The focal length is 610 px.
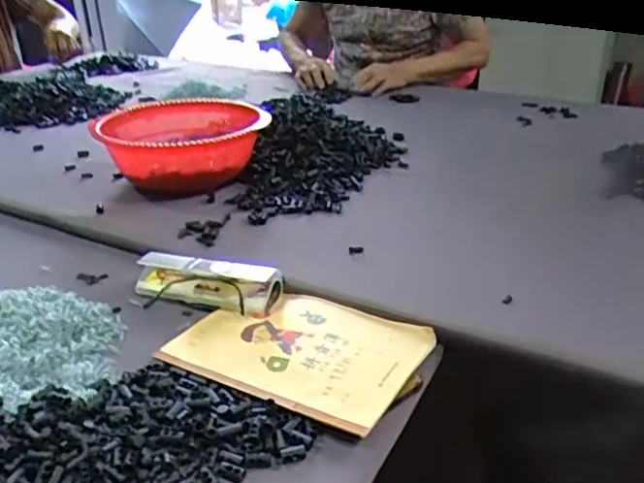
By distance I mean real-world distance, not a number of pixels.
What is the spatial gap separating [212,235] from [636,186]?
57.7 cm

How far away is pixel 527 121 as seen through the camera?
119.8cm

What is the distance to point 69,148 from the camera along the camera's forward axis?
1.058 meters

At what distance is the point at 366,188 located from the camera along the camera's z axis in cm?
87.8

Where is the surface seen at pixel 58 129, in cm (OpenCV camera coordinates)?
(-51.0, -21.7, 117.2)

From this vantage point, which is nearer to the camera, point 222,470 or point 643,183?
point 222,470

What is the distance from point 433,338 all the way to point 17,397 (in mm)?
353

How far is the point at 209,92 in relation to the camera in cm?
131.7

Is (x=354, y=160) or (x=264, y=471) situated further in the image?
(x=354, y=160)

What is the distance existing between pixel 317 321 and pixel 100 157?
615 millimetres

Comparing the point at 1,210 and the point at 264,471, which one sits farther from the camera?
the point at 1,210

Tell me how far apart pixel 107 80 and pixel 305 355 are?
1.270 meters

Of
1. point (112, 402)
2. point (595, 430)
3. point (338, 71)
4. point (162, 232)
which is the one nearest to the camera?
point (112, 402)

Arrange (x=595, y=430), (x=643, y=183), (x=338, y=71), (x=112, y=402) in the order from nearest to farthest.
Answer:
(x=112, y=402) → (x=595, y=430) → (x=643, y=183) → (x=338, y=71)

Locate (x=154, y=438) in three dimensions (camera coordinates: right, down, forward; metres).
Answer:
(-0.123, 0.145, 0.444)

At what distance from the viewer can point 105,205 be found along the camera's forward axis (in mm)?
824

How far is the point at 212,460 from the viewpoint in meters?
0.431

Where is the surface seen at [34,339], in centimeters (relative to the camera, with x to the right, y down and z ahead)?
(-26.2, 9.0, 55.2)

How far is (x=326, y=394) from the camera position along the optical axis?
0.484 metres

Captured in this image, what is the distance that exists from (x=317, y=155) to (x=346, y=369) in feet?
1.466

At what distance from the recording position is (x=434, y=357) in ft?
1.706

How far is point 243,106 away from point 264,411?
22.61 inches

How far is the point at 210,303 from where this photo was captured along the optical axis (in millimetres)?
609
